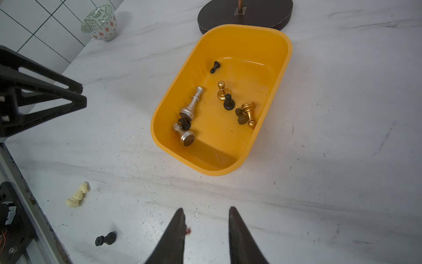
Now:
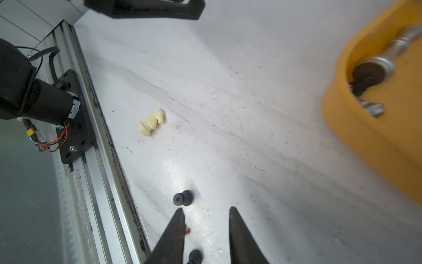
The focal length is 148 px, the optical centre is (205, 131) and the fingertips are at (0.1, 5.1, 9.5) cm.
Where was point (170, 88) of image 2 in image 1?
[90, 163]
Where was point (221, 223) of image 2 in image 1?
[136, 242]
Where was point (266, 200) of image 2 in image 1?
[159, 211]
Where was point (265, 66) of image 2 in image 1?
[145, 126]
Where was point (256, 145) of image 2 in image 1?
[148, 178]
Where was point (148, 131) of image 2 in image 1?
[77, 203]
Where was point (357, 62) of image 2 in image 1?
[179, 111]
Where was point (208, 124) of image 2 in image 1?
[118, 177]
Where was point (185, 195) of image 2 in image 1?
[107, 236]
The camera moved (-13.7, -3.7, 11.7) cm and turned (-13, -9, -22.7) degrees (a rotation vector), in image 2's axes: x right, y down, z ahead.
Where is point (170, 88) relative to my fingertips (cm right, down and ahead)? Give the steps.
In image 1: (90, 163)
Lens distortion: small
Without the rotation = (90, 163) rotated by (13, 9, 22.7) degrees = (125, 90)
Disparity in x = 125 − 170 = -45 px
Pixels from centre = 125 − 205 = -80 px
Depth = (focal length × move right − pixels from centre × move ahead) / disparity = (148 × (-13.7) − (-80) × 11.7) / (-45) = (-2027.6 − (-936)) / (-45) = -1091.6 / (-45) = 24.3 cm
Right of the camera ≈ -5.6 cm
Down from the camera ≈ -6.7 cm
From the fingertips = (right, down, depth) − fingertips = (-5.6, -6.7, 24.3) − (0.1, 5.1, 9.5) = (-5.7, -11.8, 14.8) cm
Between the fingers? no
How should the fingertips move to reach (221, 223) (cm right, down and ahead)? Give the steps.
In image 1: (136, 242)
Lens distortion: small
Without the rotation = (136, 242) rotated by (13, 9, 22.7) degrees = (143, 168)
Disparity in x = 143 − 221 = -78 px
Pixels from centre = 143 − 205 = -62 px
Depth = (focal length × move right − pixels from centre × move ahead) / disparity = (148 × (-13.7) − (-62) × 11.7) / (-78) = (-2027.6 − (-725.4)) / (-78) = -1302.2 / (-78) = 16.7 cm
Right of the camera ≈ 1.9 cm
Down from the camera ≈ 9.6 cm
From the fingertips = (right, down, depth) − fingertips = (1.9, 9.6, 16.7) − (0.1, 5.1, 9.5) = (1.8, 4.5, 7.2) cm
Between the fingers? no
